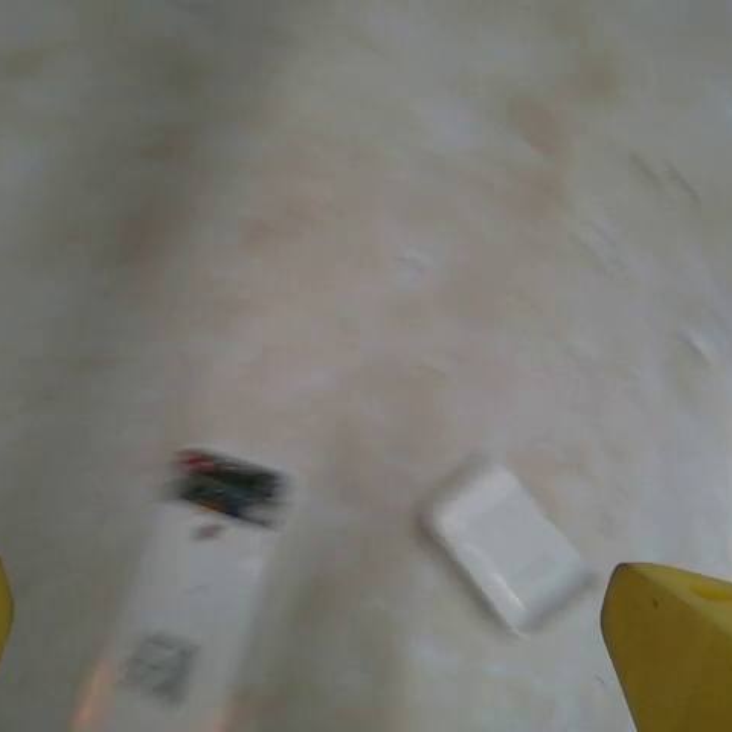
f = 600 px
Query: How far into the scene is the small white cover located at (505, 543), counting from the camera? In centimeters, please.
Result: Around 21.8 centimeters
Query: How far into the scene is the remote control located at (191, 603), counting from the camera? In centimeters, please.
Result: Around 21.9 centimeters
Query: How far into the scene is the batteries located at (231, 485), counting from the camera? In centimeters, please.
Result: Around 23.4 centimeters
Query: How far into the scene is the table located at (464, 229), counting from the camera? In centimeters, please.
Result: Around 26.4 centimeters
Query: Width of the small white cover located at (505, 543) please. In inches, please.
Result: Around 1.5 inches
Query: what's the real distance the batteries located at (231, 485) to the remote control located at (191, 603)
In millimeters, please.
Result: Around 45 millimeters
